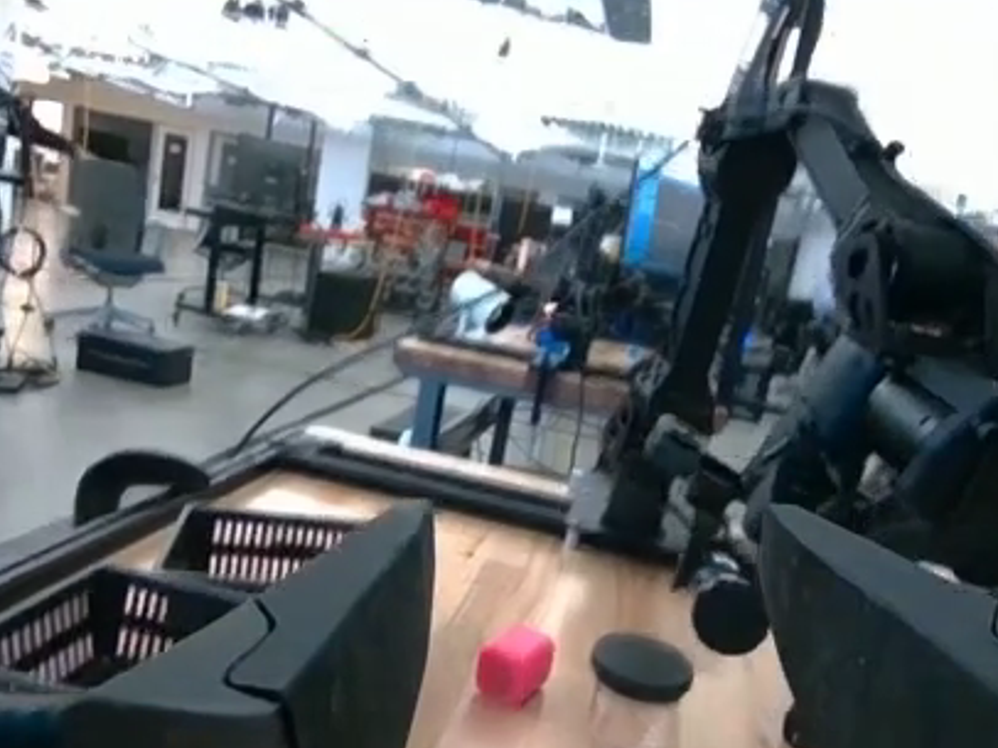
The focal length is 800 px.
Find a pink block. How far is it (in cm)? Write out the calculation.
Pixel: (517, 653)
Endpoints: (496, 699), (531, 628)
Size in the image = √((531 − 496)² + (699 − 628)²) = 79 px
Real size ≈ 4.6 cm
Distance = focal length × real size ÷ size in the image = 800 × 4.6 ÷ 79 = 46.6 cm
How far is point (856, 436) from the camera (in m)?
0.447
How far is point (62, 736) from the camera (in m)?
0.035
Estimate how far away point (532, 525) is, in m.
0.779
